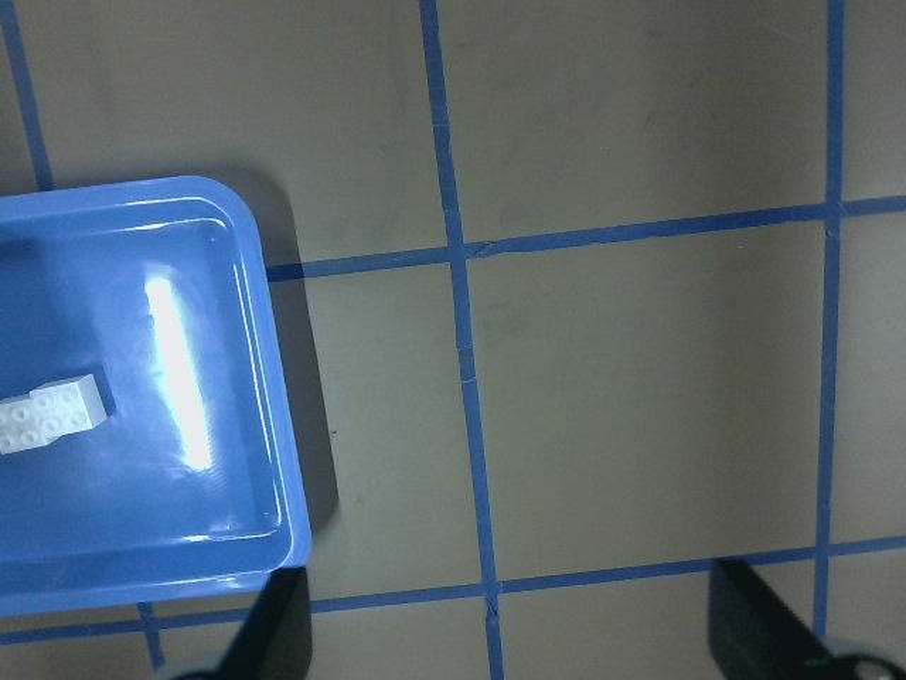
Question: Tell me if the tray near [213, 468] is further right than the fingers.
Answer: No

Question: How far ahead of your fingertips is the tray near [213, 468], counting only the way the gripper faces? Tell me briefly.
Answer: Roughly 27.8 centimetres.

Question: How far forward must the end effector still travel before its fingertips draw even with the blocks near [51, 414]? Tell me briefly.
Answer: Close to 25.0 centimetres.

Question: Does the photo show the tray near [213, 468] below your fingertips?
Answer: No.

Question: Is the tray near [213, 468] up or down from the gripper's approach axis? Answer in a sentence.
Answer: It's down in the gripper's frame.

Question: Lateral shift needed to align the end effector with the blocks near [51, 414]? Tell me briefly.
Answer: 26.6 centimetres left.

